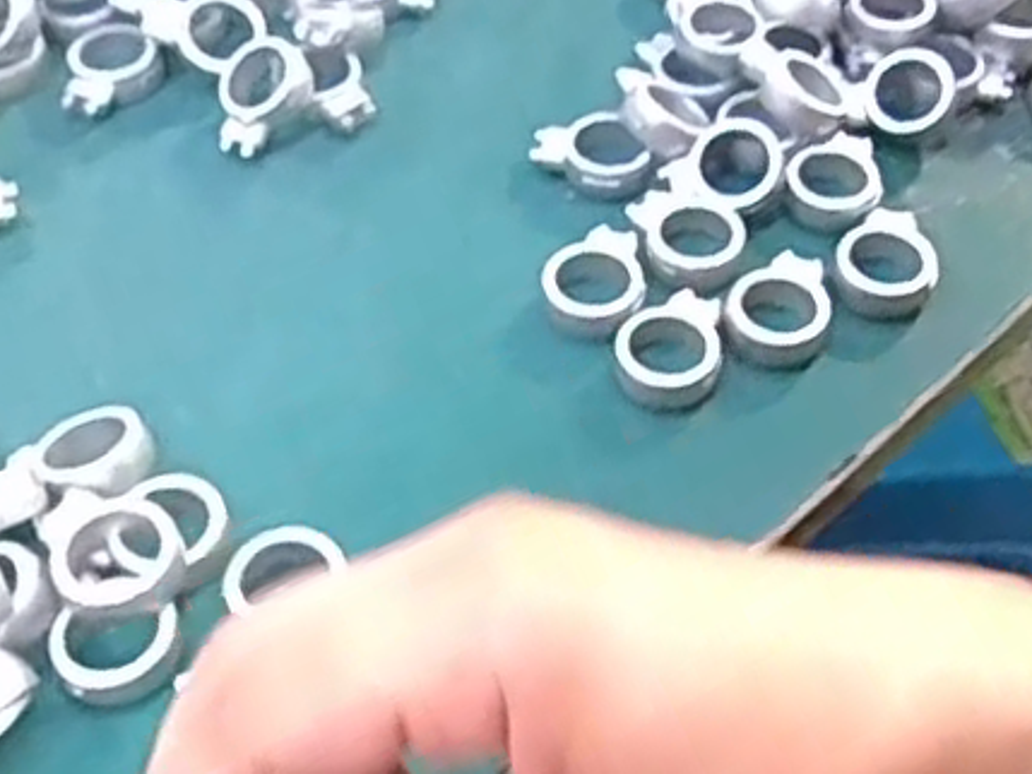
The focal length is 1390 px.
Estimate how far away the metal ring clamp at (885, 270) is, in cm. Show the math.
Opposite edges: (883, 207), (883, 319)
True span ≈ 3.0 cm
Apparent span = 319 - 207 = 112 px
Depth = focal length · true span / apparent span = 1390 · 3.0 / 112 = 37.2 cm
